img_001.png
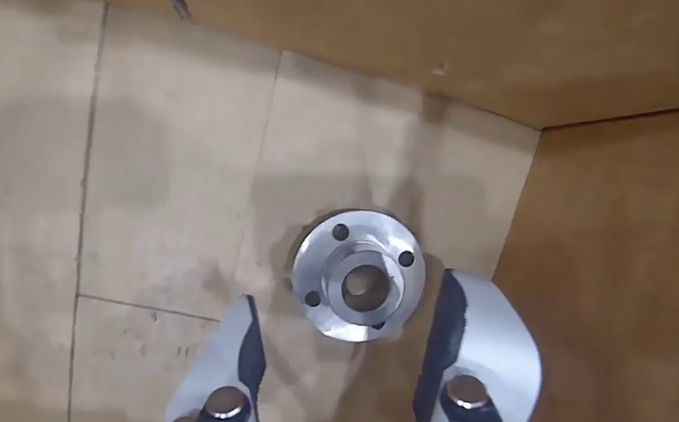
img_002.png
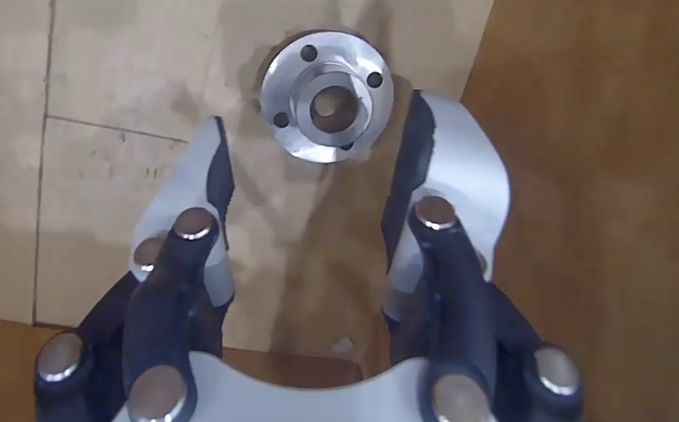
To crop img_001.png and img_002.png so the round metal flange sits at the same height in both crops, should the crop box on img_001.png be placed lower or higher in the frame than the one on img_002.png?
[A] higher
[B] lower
[B] lower
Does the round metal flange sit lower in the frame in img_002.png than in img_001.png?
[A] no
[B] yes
[A] no
